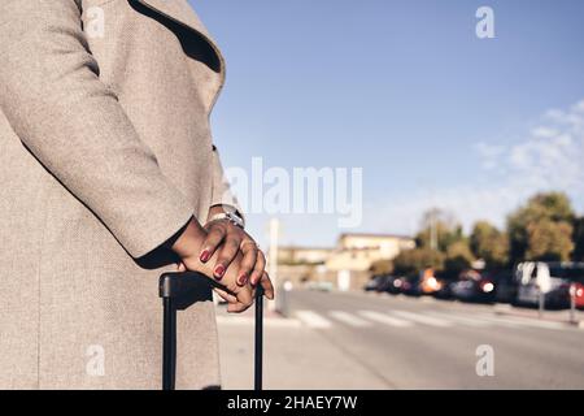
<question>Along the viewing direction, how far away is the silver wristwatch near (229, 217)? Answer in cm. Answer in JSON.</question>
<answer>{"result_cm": 149.3}</answer>
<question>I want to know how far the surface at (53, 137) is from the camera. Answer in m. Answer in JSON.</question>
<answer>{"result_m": 1.245}</answer>
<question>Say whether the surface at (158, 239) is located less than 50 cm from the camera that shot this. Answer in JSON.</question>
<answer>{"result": false}</answer>
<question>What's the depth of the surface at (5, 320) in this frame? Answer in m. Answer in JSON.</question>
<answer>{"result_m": 1.288}</answer>
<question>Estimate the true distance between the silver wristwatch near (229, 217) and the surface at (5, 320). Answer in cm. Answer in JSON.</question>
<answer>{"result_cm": 38.5}</answer>
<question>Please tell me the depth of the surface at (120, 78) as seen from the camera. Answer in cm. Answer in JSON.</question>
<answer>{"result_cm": 138.3}</answer>
